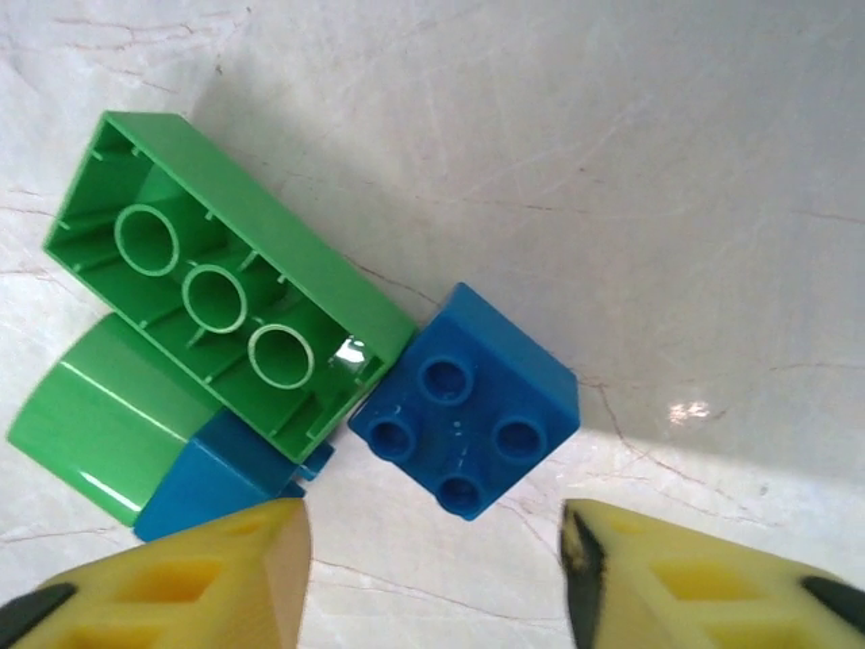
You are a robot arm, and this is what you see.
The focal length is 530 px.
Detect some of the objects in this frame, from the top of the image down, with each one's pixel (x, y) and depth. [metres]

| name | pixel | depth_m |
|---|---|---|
| green toy block | [158, 222] | 0.100 |
| blue toy block | [473, 403] | 0.092 |
| green toy block | [112, 417] | 0.106 |
| blue toy block | [227, 468] | 0.097 |

